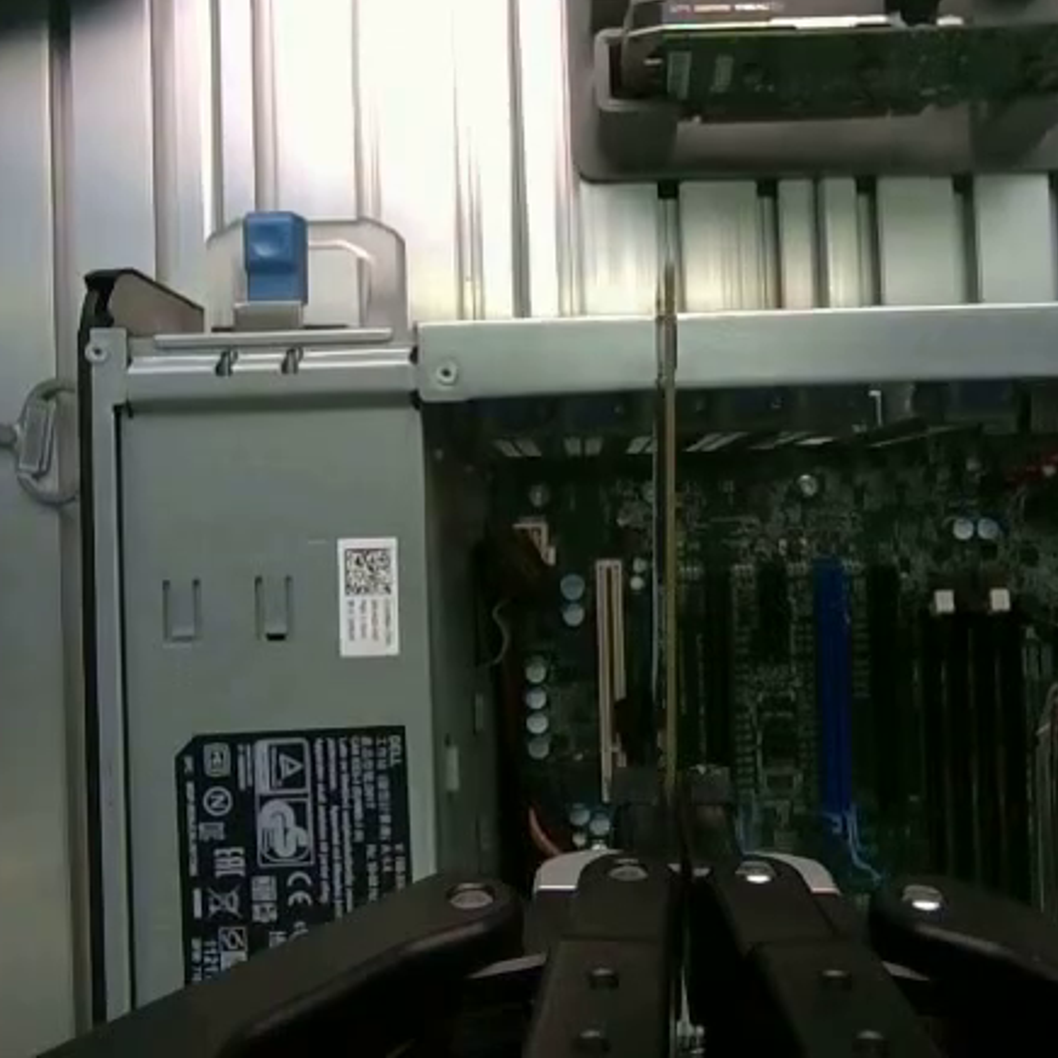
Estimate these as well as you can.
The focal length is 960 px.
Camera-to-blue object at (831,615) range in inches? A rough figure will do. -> 14 inches.
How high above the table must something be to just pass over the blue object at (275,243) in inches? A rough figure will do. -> It reaches 6 inches.
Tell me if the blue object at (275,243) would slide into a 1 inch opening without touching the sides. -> Yes
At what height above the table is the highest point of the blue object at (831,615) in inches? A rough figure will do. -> It reaches 1 inch.
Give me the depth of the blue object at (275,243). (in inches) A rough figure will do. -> I'd say 8 inches.
